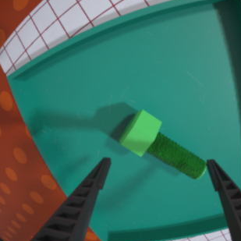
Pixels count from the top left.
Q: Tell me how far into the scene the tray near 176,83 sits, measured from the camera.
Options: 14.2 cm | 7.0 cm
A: 14.2 cm
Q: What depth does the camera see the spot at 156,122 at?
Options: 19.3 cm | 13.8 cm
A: 13.8 cm
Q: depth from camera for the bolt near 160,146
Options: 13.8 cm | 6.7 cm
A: 13.8 cm
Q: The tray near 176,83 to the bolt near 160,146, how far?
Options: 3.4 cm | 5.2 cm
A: 5.2 cm
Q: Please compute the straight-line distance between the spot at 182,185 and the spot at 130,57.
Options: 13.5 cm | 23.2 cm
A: 13.5 cm
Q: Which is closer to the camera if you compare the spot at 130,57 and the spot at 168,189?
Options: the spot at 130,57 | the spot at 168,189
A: the spot at 130,57
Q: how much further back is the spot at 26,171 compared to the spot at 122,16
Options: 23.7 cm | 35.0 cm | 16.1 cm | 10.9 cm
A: 10.9 cm
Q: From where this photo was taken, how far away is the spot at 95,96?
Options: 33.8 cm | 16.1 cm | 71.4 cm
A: 16.1 cm
